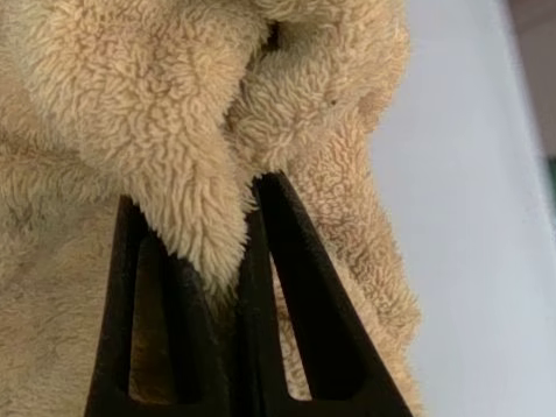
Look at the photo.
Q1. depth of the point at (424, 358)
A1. 24 centimeters

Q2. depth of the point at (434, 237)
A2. 24 centimeters

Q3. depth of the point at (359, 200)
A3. 14 centimeters

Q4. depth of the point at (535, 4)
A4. 68 centimeters

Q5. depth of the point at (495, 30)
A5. 26 centimeters

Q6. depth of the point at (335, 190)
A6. 14 centimeters

